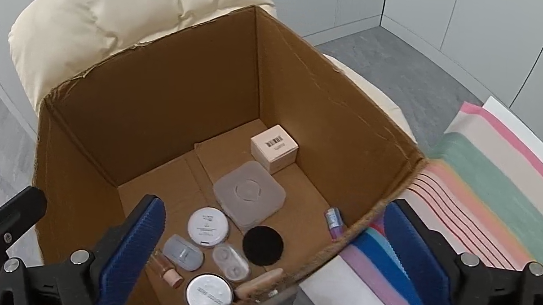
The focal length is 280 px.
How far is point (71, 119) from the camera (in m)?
0.273
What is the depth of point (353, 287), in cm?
26.6
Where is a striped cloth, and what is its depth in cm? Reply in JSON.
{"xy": [484, 192], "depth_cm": 32.2}
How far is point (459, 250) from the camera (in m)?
0.274
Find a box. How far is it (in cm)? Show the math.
Pixel: (275, 149)
Edge pixels: (255, 159), (292, 138)
Span in the image = √((292 - 255)² + (159 - 138)²) = 43 px
True span ≈ 6.3 cm
Distance = focal length × true span / span in the image = 280 × 6.3 / 43 = 41.0 cm
